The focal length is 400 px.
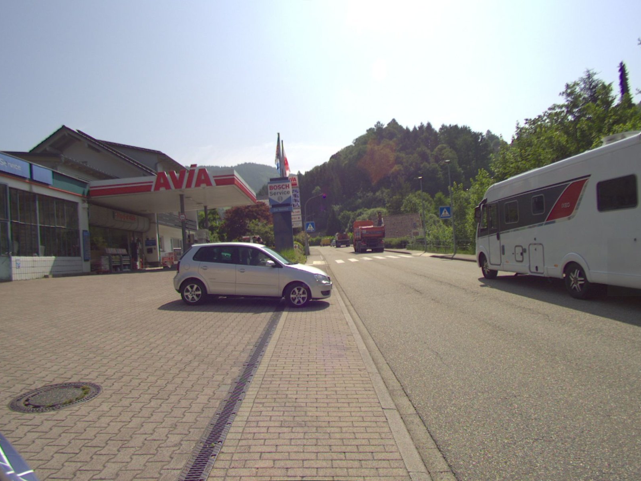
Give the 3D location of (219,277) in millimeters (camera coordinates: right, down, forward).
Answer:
(-2355, 841, 9223)

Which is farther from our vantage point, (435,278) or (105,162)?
(105,162)

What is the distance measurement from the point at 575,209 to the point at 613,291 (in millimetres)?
1742

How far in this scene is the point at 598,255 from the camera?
287 inches

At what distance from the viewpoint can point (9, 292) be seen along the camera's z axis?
1116cm

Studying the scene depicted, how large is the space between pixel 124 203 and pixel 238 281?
16.9 meters

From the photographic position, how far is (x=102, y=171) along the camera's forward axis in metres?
28.9

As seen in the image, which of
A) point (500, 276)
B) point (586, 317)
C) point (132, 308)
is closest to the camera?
point (586, 317)

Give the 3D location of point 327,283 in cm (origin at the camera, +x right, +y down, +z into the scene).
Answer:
(15, 98, 941)

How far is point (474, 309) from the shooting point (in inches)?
305

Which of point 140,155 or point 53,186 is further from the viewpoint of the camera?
point 140,155

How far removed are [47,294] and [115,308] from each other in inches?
144

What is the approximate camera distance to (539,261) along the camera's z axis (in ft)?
30.4

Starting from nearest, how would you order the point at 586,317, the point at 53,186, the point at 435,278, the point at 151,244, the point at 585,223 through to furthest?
1. the point at 586,317
2. the point at 585,223
3. the point at 435,278
4. the point at 53,186
5. the point at 151,244

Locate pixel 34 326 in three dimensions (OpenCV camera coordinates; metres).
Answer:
(-4.90, 1.43, 6.70)

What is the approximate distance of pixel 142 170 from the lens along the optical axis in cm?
2719

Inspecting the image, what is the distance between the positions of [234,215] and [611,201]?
53.7 metres

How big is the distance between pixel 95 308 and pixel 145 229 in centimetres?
2088

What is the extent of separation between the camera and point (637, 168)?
636 centimetres

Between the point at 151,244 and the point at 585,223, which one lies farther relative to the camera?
the point at 151,244

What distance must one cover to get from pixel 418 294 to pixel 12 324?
28.6 ft

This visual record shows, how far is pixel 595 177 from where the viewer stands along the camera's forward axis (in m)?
7.38

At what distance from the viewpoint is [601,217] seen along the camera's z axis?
7200 millimetres
